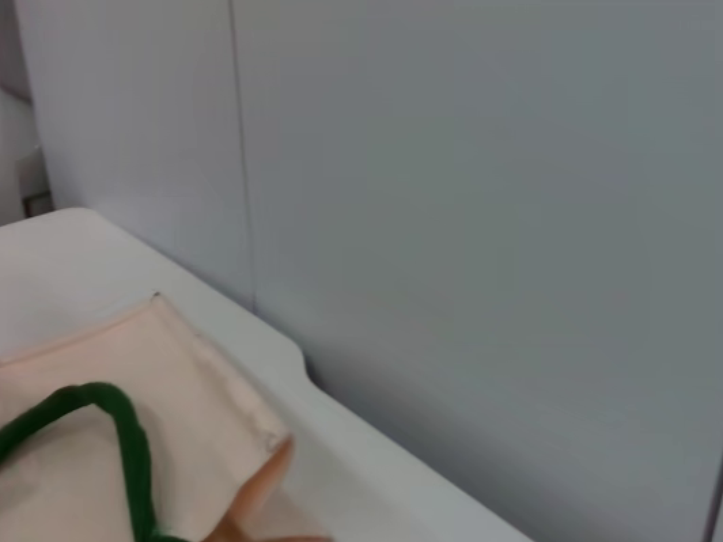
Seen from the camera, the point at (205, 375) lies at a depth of twenty-three inches.
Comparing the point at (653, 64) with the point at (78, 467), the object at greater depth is the point at (78, 467).
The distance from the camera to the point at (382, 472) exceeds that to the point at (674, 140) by seven inches.
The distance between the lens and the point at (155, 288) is thirty inches.
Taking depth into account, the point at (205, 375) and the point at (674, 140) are fourteen inches apart.
